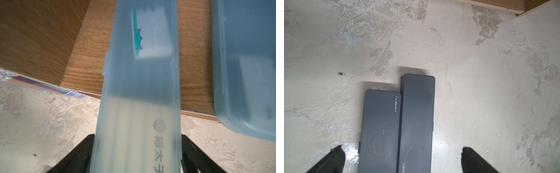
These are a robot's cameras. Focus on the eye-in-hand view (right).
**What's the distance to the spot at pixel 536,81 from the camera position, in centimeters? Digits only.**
42.6

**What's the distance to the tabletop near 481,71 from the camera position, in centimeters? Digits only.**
34.4

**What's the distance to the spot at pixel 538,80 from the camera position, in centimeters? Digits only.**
42.9

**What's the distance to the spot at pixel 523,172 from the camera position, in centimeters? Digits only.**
39.2

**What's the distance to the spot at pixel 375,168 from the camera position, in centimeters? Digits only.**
21.2

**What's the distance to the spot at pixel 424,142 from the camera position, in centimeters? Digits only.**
25.0

